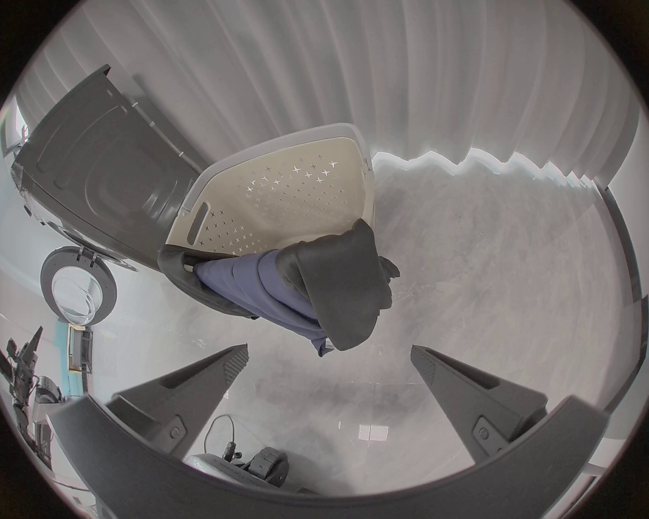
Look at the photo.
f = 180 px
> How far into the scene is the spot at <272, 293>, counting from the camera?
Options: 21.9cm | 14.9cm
21.9cm
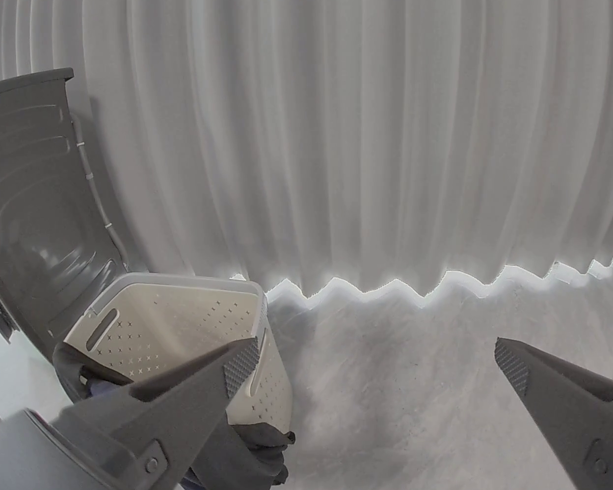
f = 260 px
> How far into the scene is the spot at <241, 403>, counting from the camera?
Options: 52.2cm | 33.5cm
33.5cm
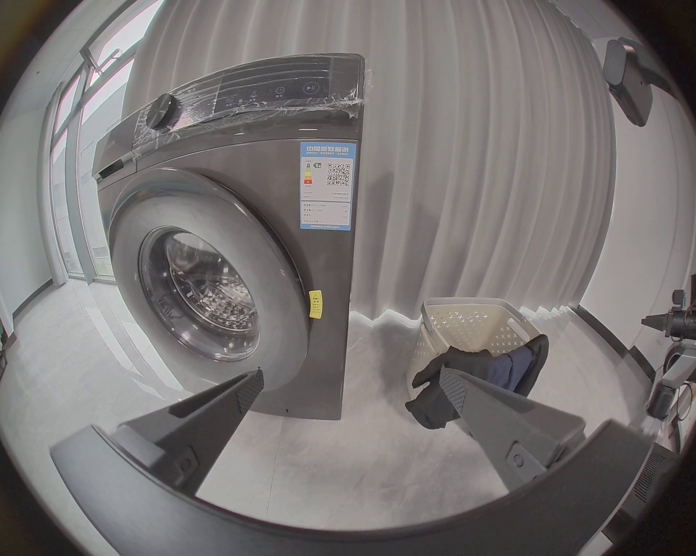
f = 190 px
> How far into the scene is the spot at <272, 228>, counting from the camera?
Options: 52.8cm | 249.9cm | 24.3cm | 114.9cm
24.3cm
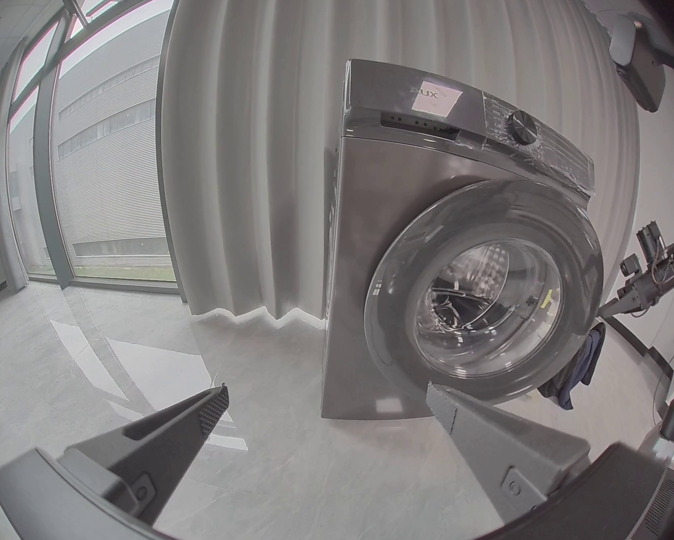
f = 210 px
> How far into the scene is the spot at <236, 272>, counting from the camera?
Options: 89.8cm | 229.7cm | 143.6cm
89.8cm
